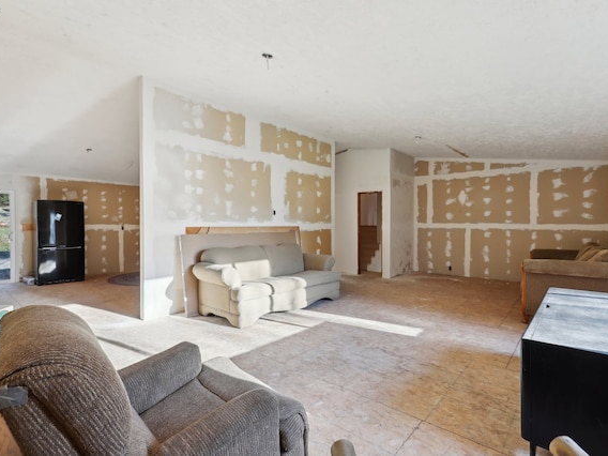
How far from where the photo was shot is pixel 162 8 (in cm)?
259

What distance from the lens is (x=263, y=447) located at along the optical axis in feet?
3.73

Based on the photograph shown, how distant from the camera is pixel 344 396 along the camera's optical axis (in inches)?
91.5

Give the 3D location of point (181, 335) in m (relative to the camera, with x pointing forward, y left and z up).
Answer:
(3.60, 1.34, -1.18)

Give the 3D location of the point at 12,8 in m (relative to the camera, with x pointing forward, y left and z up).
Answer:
(2.69, 2.43, 1.83)

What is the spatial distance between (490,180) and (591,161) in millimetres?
1657

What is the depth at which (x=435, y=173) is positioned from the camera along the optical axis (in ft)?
26.5

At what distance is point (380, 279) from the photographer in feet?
23.2

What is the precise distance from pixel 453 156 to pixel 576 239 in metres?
2.82

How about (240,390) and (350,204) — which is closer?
(240,390)

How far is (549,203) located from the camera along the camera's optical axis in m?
6.83

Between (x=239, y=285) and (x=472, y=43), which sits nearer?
(x=472, y=43)

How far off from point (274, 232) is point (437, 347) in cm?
314

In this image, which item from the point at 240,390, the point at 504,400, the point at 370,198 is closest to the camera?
the point at 240,390

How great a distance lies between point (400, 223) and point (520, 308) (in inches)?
130

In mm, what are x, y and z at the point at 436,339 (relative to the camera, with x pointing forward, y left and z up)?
(3474, -1361, -1154)

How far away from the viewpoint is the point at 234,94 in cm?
448

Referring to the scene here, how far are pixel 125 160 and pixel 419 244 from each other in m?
6.93

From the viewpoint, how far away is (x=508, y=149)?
20.5 ft

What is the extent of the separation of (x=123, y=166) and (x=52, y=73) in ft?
11.2

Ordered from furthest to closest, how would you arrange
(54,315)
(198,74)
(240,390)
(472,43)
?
(198,74)
(472,43)
(240,390)
(54,315)

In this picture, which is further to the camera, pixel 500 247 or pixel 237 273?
pixel 500 247

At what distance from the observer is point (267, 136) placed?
5.71 meters
